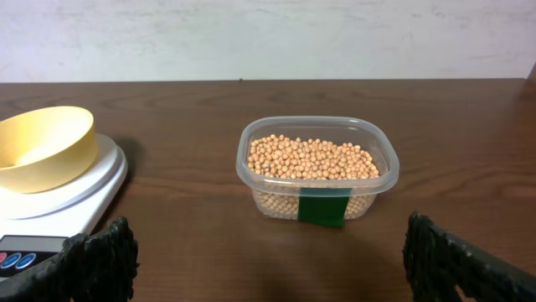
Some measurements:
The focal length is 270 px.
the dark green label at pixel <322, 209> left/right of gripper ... right
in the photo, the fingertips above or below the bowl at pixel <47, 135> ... below
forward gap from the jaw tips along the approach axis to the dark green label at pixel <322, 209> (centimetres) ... 15.3
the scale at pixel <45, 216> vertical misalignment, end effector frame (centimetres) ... down: 11.1
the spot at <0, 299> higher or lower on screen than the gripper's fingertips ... lower
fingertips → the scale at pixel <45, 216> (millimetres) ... 300
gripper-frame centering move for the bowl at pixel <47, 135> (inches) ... left: 10.6, down: 2.0
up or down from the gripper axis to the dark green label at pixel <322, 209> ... down
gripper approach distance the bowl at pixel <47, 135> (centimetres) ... 23.5
